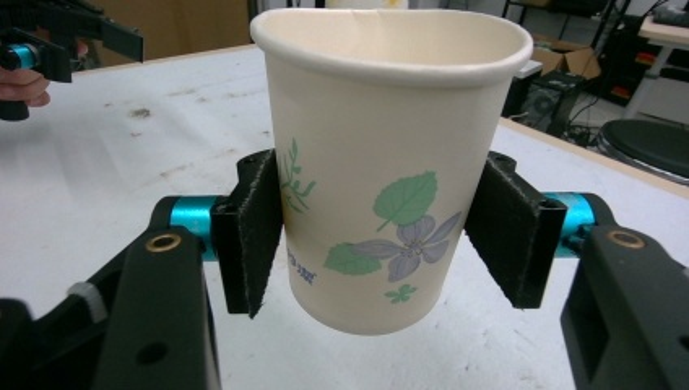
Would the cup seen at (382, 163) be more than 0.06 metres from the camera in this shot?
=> yes
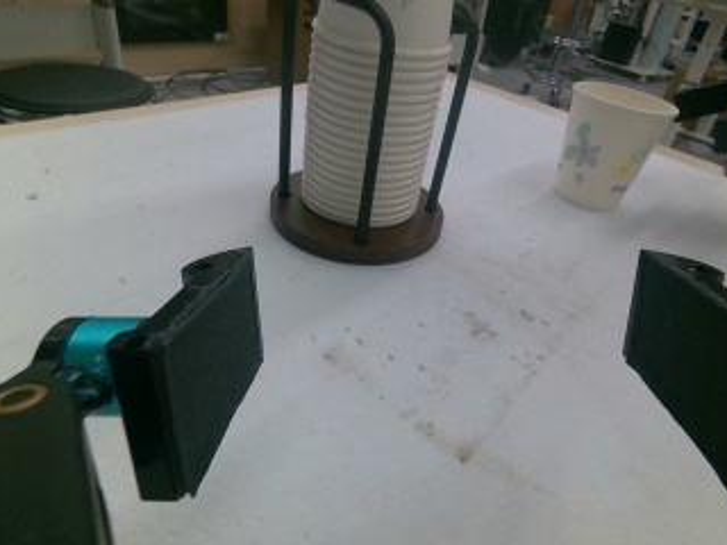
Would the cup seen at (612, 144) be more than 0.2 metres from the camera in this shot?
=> yes
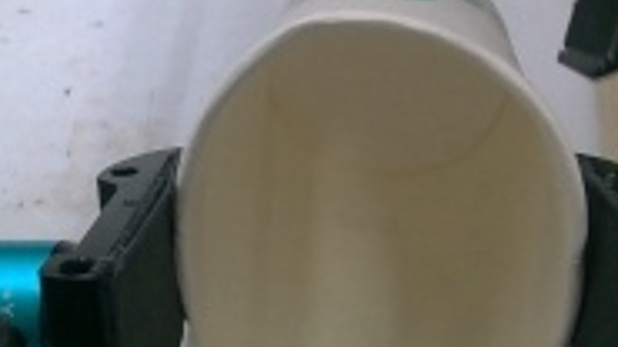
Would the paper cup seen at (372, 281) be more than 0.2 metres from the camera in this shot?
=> no
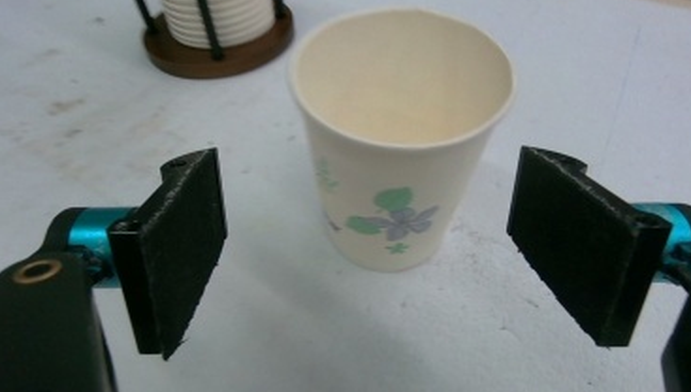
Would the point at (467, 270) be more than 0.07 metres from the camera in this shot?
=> yes
